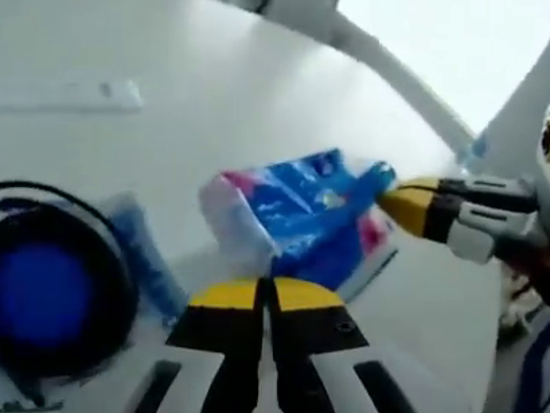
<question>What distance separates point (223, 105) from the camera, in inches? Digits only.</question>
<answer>14.0</answer>
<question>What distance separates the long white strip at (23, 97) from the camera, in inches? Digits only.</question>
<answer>6.9</answer>
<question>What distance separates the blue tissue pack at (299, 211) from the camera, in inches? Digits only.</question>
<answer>5.9</answer>
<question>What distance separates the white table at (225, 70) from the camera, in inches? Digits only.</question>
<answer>16.9</answer>
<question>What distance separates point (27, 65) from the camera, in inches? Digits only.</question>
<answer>7.6</answer>
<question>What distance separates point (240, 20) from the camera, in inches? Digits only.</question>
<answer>28.1</answer>
